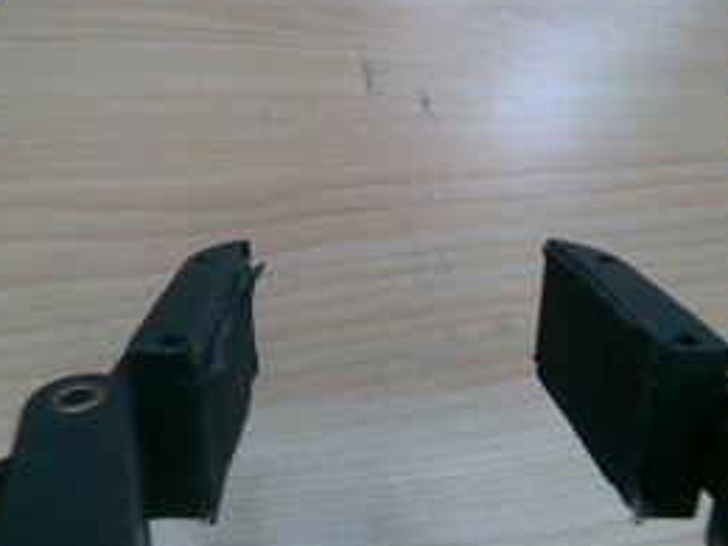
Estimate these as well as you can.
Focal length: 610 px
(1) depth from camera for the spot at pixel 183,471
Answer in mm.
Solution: 73
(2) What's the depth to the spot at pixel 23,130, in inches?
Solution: 8.0
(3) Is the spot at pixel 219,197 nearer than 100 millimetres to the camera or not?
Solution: no
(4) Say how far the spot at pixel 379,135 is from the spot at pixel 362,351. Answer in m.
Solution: 0.090
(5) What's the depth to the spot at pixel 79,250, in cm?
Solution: 17.8
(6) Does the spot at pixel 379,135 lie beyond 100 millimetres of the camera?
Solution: yes
